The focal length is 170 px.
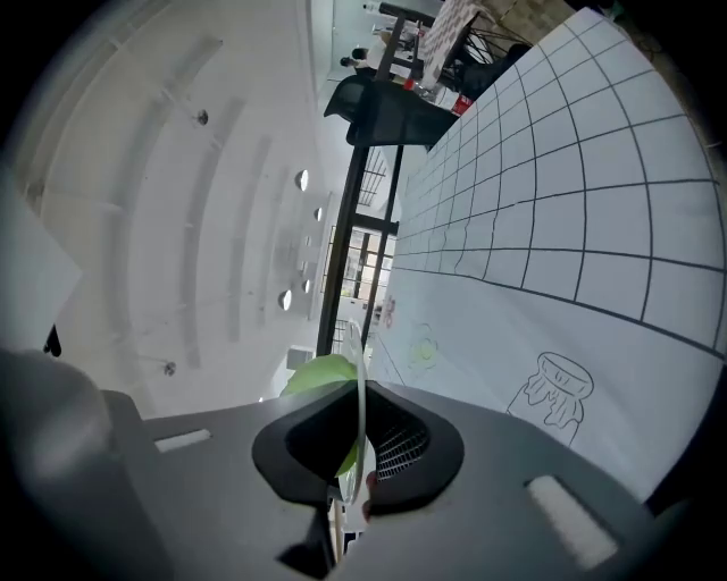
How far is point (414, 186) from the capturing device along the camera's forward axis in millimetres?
592

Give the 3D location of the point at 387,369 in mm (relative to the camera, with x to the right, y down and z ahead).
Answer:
(82, 265, 568)

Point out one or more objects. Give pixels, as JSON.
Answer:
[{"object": "jar drawing", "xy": [553, 390]}]

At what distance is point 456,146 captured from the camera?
1.081 feet

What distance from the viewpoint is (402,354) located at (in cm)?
48.0

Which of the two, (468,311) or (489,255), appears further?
(468,311)

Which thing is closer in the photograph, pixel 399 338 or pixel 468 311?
pixel 468 311

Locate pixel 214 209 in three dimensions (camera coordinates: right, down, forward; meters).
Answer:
(-2.742, -1.533, 2.372)

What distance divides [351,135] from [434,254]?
0.621m

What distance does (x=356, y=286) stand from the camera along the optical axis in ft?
20.454

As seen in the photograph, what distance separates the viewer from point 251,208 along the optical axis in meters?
3.345

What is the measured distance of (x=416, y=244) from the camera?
0.517 meters

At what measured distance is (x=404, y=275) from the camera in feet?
1.861

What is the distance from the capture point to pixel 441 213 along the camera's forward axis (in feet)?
1.278

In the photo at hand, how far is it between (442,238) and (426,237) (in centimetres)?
8.5

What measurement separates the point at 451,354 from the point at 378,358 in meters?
0.440

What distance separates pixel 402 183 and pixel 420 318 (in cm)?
74.5

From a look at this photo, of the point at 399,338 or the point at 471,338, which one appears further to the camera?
the point at 399,338
